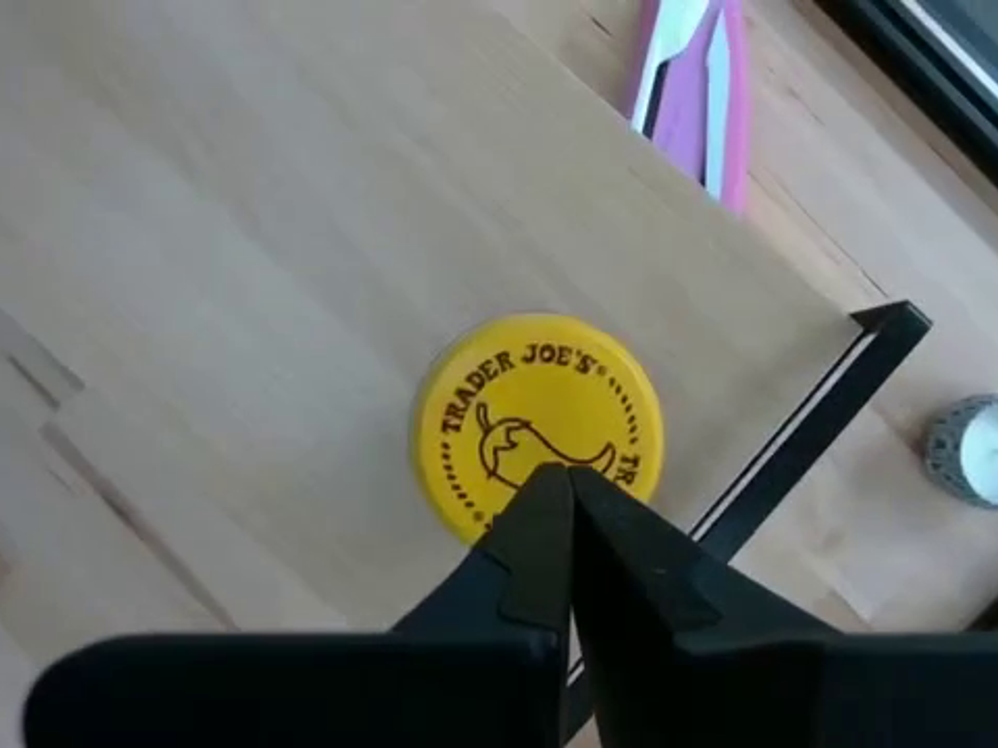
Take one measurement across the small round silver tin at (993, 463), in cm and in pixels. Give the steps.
True size ≈ 6.0 cm
Edge pixels: (993, 395), (993, 510)
Apparent size = 510 - 395 = 115 px
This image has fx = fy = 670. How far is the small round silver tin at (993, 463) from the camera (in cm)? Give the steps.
Distance = focal length · true size / apparent size = 670 · 6.0 / 115 = 35.0 cm
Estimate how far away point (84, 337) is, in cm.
23.4
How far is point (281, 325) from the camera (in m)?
0.234
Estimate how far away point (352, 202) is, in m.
0.235
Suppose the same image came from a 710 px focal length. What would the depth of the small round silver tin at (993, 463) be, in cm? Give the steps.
Distance = focal length · true size / apparent size = 710 · 6.0 / 115 = 37.0 cm
